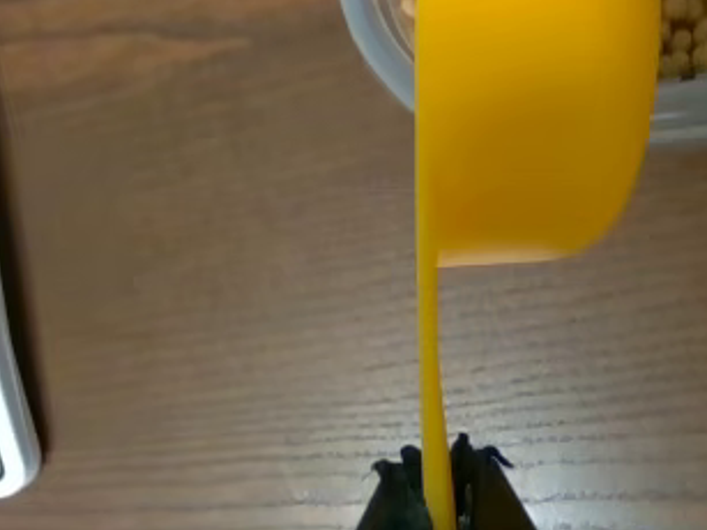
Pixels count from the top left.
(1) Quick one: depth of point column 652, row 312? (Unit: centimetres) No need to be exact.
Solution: 21
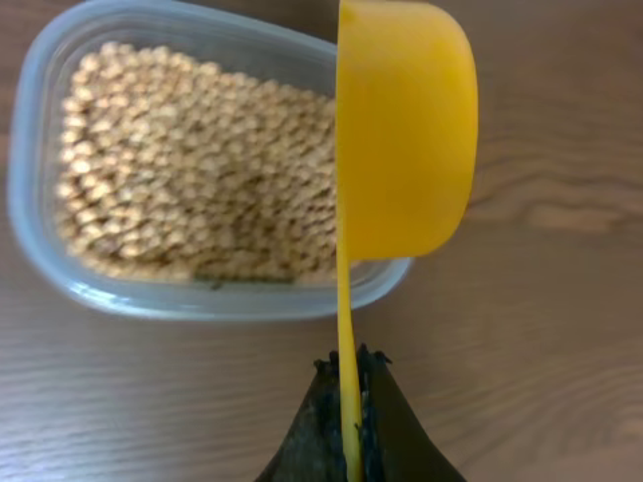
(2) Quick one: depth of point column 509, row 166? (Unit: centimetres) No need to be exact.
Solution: 33
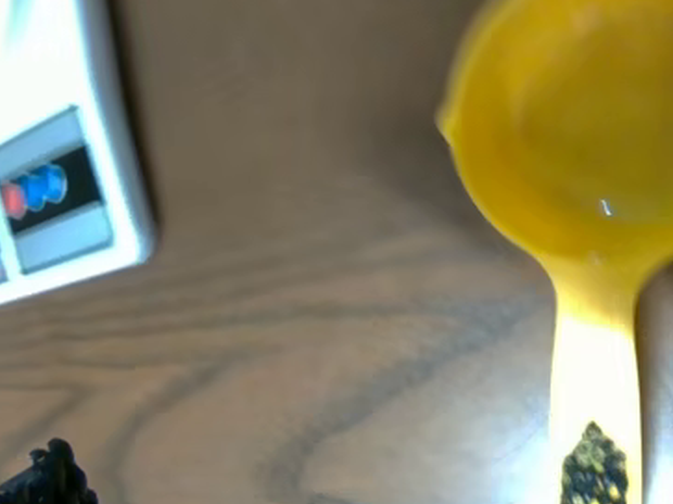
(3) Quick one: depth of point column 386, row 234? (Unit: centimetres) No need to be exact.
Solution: 18
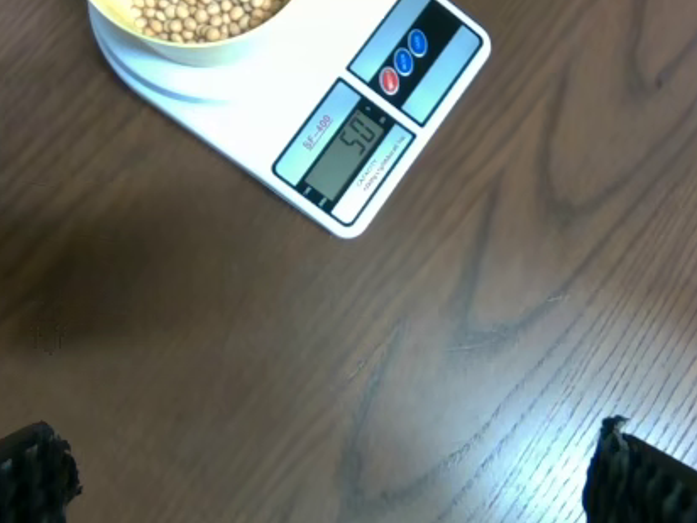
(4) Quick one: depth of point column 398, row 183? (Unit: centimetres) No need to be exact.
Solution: 33
